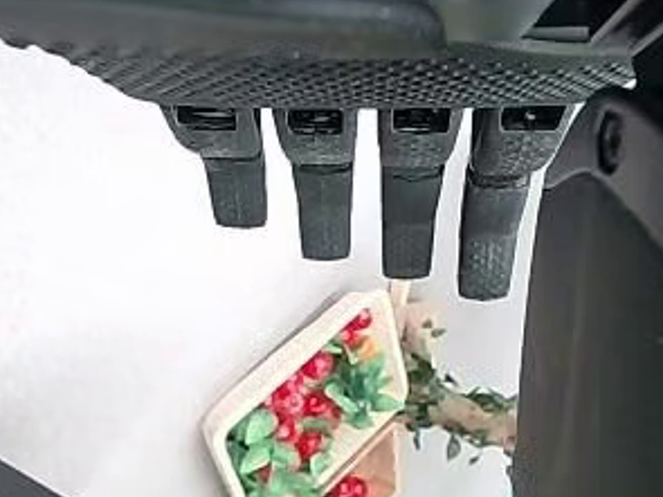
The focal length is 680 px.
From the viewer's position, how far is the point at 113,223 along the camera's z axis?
0.791 metres

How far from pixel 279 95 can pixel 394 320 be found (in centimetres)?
124.3

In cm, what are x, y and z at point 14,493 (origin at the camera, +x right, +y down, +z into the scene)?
(-23.8, 18.6, 51.5)

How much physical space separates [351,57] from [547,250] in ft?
0.124

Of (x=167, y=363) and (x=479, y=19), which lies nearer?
(x=479, y=19)

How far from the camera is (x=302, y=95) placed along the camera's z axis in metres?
0.093

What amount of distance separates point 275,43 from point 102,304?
779 mm

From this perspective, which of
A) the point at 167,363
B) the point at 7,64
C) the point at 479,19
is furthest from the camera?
the point at 167,363

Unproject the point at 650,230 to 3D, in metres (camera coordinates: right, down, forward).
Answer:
(0.029, -0.002, 0.060)

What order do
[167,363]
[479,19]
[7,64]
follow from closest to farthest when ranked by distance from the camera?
[479,19] → [7,64] → [167,363]

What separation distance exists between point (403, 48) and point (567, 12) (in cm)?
2.2

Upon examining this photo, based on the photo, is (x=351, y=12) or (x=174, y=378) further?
(x=174, y=378)

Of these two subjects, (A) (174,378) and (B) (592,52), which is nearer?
(B) (592,52)

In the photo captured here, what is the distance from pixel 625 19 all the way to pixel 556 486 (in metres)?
0.053

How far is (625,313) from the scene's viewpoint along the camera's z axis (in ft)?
0.209

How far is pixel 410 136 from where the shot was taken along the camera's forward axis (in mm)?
118

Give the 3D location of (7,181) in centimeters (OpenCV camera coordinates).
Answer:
(-30.8, -6.4, 68.4)

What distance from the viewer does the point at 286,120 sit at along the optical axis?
0.125 meters

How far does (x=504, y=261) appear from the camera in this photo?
15.1 cm

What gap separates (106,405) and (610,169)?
84.1 cm

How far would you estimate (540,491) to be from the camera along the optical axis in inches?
3.37

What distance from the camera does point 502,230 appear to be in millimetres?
146

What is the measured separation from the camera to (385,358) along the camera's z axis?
1.213 m
